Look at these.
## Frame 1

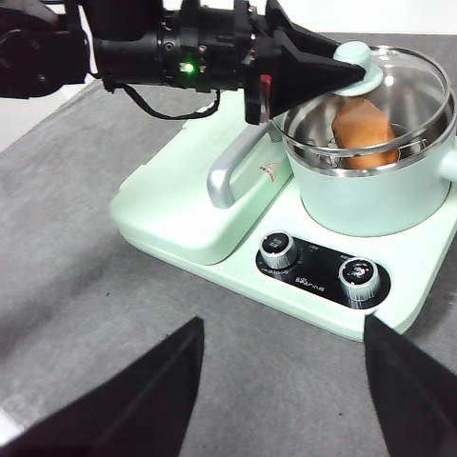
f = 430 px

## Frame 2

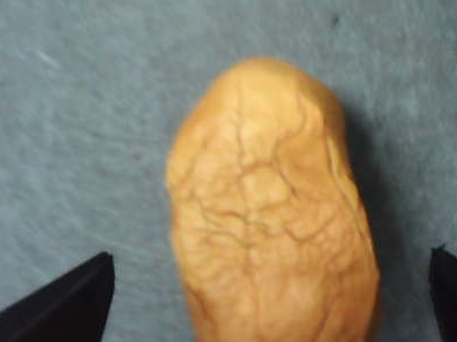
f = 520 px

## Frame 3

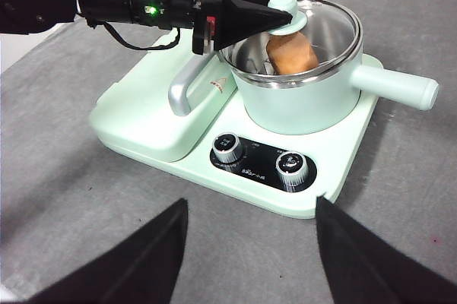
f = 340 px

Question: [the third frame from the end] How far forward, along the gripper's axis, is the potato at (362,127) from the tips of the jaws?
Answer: 11.1 inches

